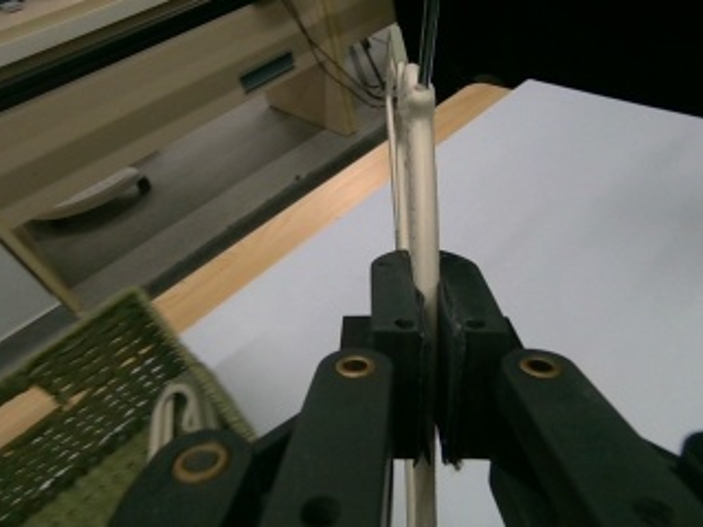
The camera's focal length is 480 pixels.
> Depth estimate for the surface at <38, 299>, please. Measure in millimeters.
1368 millimeters or so.
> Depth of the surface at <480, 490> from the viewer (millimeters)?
I'd say 322 millimeters.
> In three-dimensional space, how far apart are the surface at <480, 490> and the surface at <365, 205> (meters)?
Roughly 0.346 meters.
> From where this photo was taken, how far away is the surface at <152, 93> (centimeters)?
It's roughly 137.7 centimeters from the lens.
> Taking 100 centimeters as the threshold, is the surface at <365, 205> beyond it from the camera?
No
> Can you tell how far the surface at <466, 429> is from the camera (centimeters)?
8.1 centimeters.
